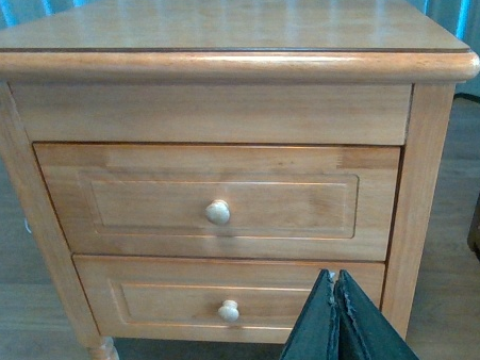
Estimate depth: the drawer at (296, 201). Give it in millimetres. 448mm or so.
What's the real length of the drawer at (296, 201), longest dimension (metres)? 0.369m, roughly.
